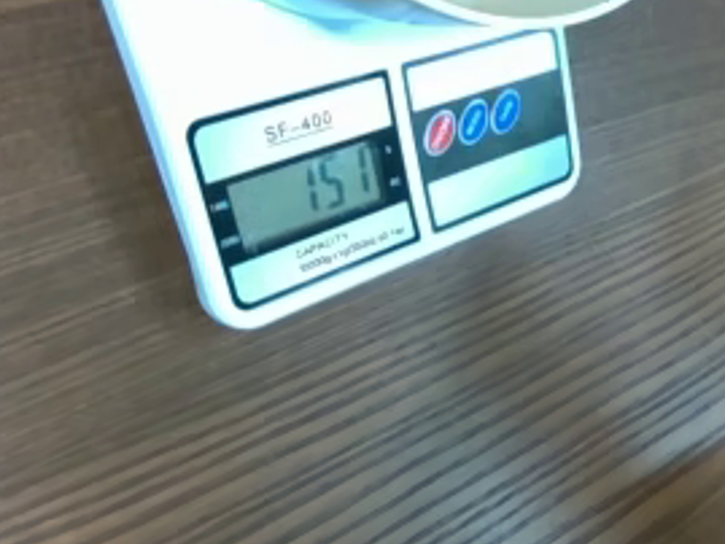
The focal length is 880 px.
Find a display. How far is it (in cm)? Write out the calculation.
Location: (289, 197)
Endpoints: (297, 162), (320, 228)
Size in the image = √((320 - 297)² + (228 - 162)²) = 70 px
Physical size ≈ 2.1 cm
Distance from the camera = focal length · physical size / size in the image = 880 · 2.1 / 70 = 26.4 cm
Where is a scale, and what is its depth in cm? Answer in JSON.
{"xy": [362, 138], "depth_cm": 26.6}
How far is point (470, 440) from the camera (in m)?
0.325
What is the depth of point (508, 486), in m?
0.337
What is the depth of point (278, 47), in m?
0.245
